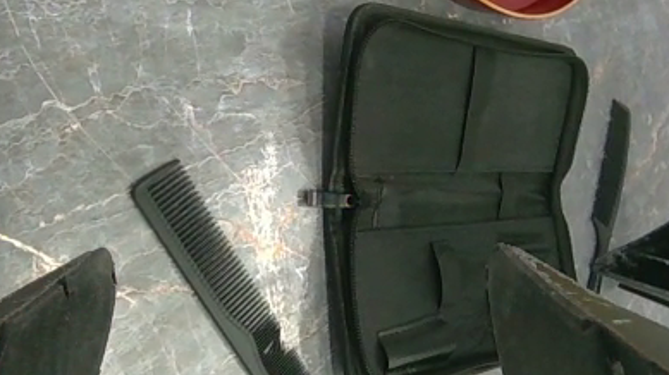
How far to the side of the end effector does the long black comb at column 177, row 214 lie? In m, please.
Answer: 0.057 meters left
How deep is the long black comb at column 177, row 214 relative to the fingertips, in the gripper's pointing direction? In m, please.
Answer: 0.102 meters
